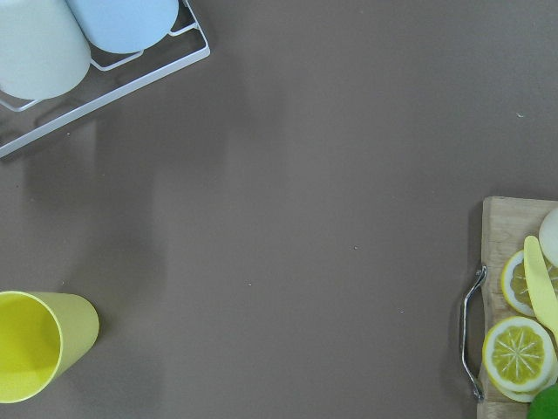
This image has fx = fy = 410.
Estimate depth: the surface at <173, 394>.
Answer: The depth is 13.8 in.
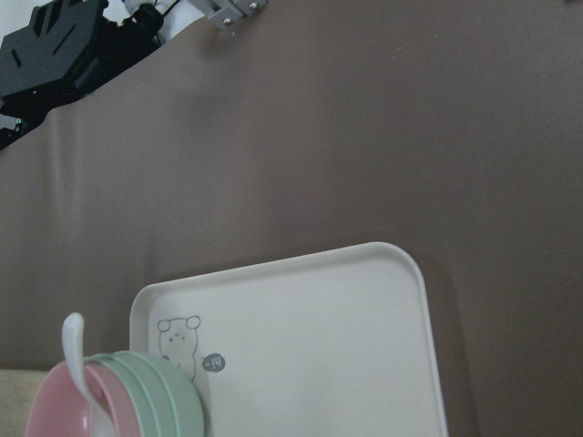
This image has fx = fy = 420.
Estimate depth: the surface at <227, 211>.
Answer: The depth is 16.0 in.
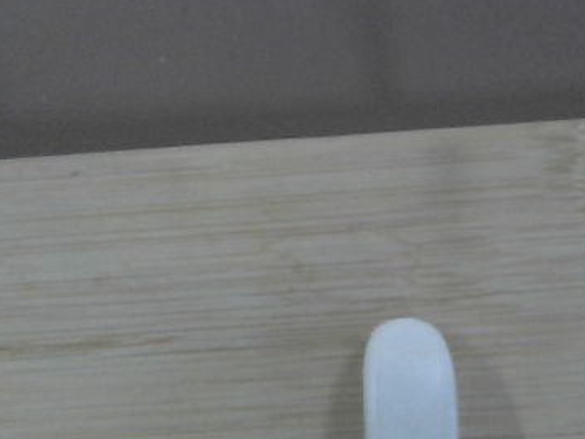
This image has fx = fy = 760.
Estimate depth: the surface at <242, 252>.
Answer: The depth is 6.2 in.
